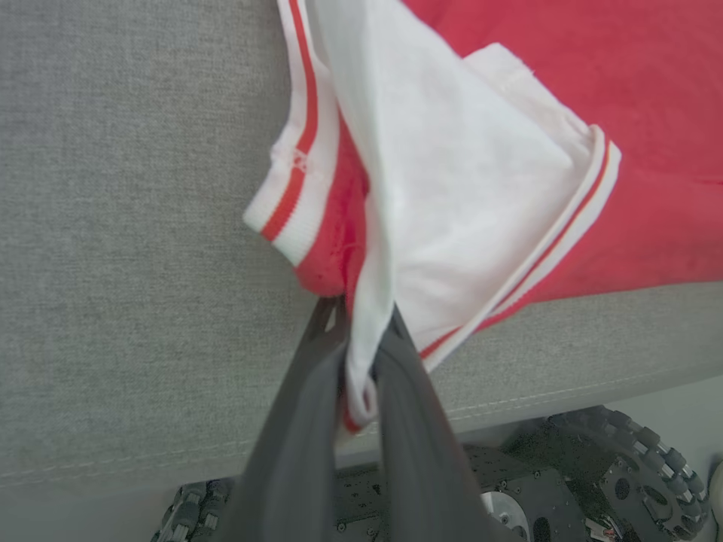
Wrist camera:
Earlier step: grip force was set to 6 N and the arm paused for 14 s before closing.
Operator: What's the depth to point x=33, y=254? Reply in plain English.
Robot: It's roughly 119mm from the lens.
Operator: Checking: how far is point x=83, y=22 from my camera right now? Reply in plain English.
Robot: 124mm or so.
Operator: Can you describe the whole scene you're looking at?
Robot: My dark gripper is pinching a red and white garment with striped trim, which is bunched up on a grey fabric surface. Below the edge of that surface I can see dark mechanical parts, including a chunky wheel with rollers around its rim.
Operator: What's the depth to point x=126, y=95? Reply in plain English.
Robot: I'd say 129mm.
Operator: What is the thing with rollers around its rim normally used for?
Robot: It's a wheel, used to let a robot base roll around.
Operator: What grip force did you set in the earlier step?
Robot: I set the grip force to 6 N.
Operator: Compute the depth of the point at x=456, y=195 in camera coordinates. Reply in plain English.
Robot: The camera is 106mm from the point at x=456, y=195.
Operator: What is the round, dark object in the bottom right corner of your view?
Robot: It's a wheel with small rollers around its rim.
